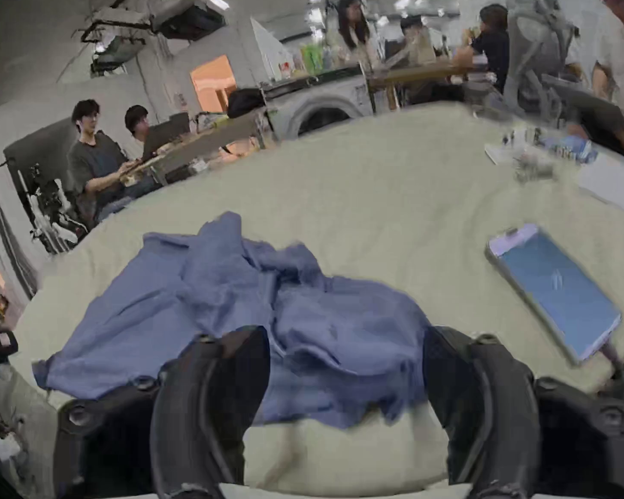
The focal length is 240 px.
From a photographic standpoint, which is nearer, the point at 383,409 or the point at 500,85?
the point at 383,409

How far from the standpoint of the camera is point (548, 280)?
0.14 metres

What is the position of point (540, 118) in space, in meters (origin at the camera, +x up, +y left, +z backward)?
(0.619, -1.112, -0.702)

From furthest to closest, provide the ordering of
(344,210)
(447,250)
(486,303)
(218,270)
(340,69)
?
1. (340,69)
2. (344,210)
3. (218,270)
4. (447,250)
5. (486,303)

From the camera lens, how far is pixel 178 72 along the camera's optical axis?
4602 millimetres

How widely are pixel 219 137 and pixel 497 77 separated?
64.40 inches

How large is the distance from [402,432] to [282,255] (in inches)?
7.49

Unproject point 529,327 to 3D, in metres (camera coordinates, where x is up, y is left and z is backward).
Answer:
(-0.069, -0.166, -0.133)

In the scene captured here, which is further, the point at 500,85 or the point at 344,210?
the point at 500,85

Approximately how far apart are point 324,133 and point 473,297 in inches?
36.62

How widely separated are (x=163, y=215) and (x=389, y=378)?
0.79 m

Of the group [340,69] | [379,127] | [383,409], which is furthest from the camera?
[340,69]

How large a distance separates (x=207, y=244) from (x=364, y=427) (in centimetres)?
30.9

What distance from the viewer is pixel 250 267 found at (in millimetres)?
282

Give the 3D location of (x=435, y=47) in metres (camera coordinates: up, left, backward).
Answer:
(1.180, -0.693, -0.959)

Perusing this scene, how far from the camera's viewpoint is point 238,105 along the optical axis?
1171mm

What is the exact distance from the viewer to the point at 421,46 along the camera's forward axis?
964mm

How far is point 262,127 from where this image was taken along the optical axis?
1.30 m

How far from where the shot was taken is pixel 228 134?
124.0cm

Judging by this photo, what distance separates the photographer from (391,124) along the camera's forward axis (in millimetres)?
749

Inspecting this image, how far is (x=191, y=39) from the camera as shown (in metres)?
4.00

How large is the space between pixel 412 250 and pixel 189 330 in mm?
266
